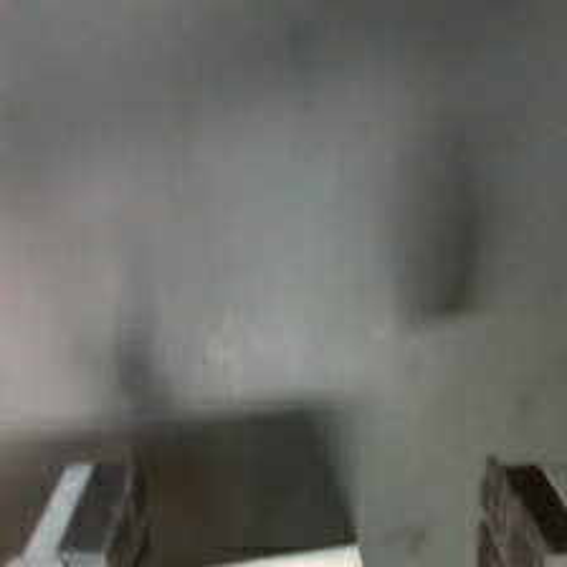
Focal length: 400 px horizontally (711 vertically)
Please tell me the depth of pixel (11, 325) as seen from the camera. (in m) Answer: 0.079 meters
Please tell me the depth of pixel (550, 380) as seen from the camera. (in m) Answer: 0.105 meters
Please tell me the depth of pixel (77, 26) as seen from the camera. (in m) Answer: 0.065 meters
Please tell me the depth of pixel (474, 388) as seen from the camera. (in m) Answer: 0.102 meters
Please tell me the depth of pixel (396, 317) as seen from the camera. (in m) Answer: 0.092 meters
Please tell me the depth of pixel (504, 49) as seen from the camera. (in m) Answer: 0.076 meters
